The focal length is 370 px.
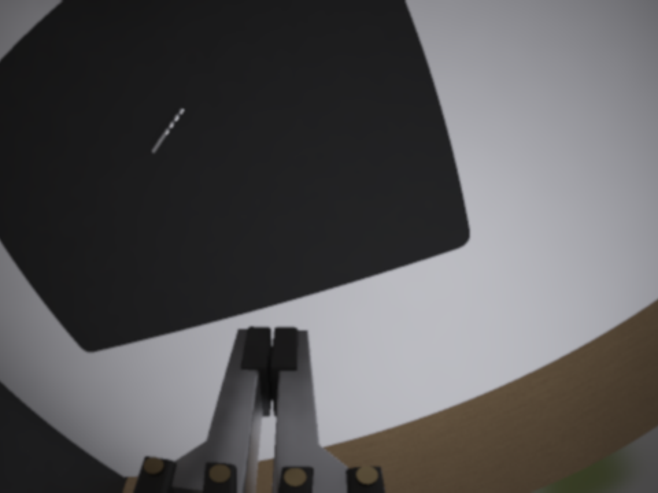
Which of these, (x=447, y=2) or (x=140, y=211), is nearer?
(x=447, y=2)

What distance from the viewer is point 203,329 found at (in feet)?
1.532

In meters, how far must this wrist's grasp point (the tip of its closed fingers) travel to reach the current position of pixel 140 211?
0.330

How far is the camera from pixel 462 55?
0.302 meters

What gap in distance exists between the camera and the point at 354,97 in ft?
1.063

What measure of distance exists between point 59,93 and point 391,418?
66.2cm

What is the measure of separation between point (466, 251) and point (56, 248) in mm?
519

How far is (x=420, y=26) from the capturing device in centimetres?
28.9

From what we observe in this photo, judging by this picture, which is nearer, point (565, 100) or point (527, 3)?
point (527, 3)

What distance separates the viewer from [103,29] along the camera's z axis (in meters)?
0.274

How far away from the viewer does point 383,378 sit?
1.702ft

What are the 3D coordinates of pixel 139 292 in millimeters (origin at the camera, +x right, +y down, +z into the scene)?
(-245, 60, 436)

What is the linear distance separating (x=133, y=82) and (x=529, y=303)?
54.3 centimetres

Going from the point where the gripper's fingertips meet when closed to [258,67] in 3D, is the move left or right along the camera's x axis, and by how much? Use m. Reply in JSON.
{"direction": "left", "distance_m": 0.044}

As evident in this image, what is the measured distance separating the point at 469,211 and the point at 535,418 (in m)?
2.566

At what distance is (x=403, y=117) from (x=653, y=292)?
52.9 centimetres

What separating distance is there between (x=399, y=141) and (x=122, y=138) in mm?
283

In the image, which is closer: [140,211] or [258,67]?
[258,67]

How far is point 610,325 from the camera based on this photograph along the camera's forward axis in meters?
0.486

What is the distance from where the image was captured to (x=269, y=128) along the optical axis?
1.106 ft

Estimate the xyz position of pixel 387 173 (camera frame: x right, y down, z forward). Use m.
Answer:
(0.058, -0.073, 0.362)

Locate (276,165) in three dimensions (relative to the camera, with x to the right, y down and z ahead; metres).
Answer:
(-0.051, -0.080, 0.356)

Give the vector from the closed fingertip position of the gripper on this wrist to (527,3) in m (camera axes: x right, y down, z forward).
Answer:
(0.214, -0.269, 0.149)

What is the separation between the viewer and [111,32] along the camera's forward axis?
0.277 meters
